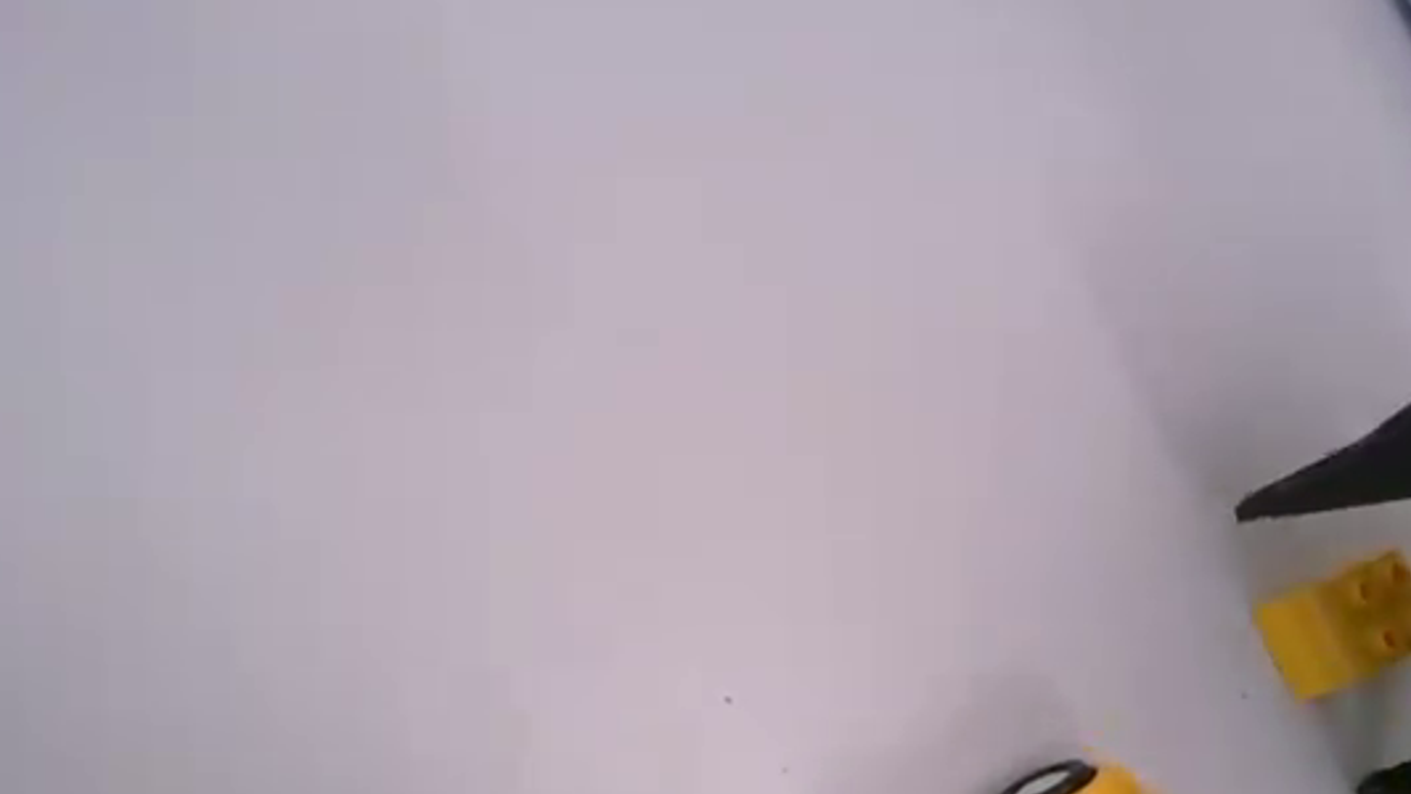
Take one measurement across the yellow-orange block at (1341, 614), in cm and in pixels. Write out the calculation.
True size: about 3.1 cm
Opposite edges: (1325, 581), (1371, 674)
Size in pixels = sqrt((1371 - 1325)^2 + (674 - 581)^2) = 104 px
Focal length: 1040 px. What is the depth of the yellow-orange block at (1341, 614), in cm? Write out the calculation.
Depth = focal length * true size / size in pixels = 1040 * 3.1 / 104 = 31.0 cm
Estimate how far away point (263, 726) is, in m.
0.232
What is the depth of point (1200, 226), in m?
0.369
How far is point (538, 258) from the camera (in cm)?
28.4
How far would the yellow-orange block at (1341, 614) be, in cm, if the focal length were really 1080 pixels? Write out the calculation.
Depth = focal length * true size / size in pixels = 1080 * 3.1 / 104 = 32.2 cm
